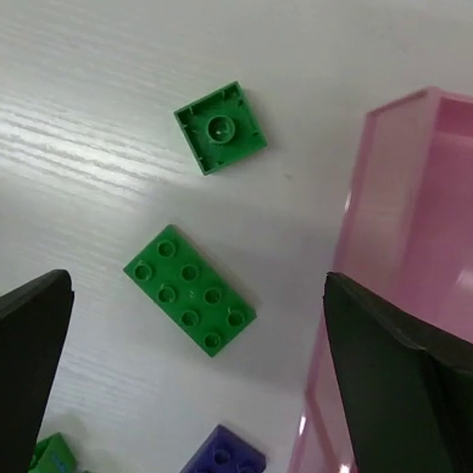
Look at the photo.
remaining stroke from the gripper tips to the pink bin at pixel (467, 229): 6.8 cm
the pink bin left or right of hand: right
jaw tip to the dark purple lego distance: 14.3 cm
